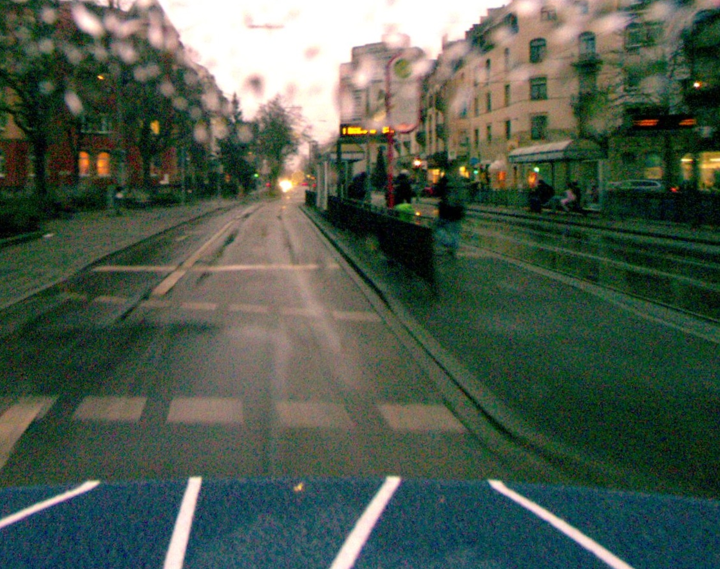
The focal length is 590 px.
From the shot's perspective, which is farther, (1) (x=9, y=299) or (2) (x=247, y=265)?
(2) (x=247, y=265)

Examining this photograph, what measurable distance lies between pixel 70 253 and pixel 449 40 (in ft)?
243

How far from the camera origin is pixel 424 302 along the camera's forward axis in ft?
25.9

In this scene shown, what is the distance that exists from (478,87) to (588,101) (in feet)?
59.2

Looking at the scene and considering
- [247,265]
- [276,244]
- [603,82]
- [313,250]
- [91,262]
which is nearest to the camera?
[91,262]

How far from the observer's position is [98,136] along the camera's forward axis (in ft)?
158

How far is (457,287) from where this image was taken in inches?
392

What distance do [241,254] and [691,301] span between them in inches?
343

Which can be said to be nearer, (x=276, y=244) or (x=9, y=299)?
(x=9, y=299)

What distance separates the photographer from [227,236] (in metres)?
19.7

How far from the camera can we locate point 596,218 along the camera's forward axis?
24.5 m

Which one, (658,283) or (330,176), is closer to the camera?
(658,283)

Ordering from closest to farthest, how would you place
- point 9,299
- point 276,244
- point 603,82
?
1. point 9,299
2. point 276,244
3. point 603,82

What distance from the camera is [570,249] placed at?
1008 inches

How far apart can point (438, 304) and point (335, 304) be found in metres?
1.51

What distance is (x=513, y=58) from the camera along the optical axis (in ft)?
191

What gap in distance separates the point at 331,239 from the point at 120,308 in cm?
980

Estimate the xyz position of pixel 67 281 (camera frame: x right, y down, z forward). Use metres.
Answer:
(-5.19, 0.06, 9.66)

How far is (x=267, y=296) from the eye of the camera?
30.5 feet

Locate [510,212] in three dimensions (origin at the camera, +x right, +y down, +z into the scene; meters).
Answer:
(7.03, -3.80, 32.79)

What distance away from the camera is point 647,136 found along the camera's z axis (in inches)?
746

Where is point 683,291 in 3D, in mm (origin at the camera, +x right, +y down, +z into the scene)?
(4696, -18, 10946)

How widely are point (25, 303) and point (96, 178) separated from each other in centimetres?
4575
